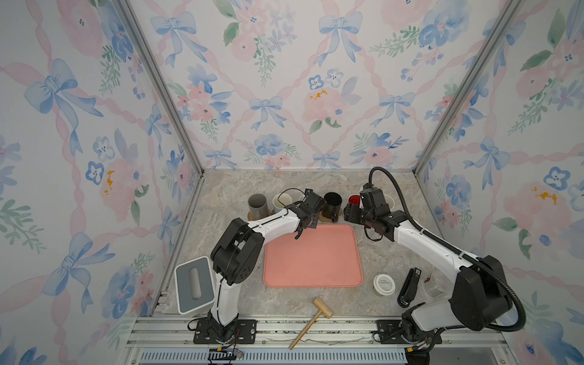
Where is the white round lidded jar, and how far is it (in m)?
(384, 284), 0.792 m
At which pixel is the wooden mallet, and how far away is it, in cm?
(325, 311), 78.0 cm
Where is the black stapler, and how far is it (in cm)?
(407, 294), 79.5 cm
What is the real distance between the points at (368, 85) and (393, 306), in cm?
84.6
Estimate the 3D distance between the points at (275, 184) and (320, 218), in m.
0.30
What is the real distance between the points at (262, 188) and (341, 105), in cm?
54.2
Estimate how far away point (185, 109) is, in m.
0.99
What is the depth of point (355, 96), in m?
0.95
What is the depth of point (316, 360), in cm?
71.2
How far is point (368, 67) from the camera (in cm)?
86.8
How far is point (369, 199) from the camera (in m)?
0.68
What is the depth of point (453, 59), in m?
0.84
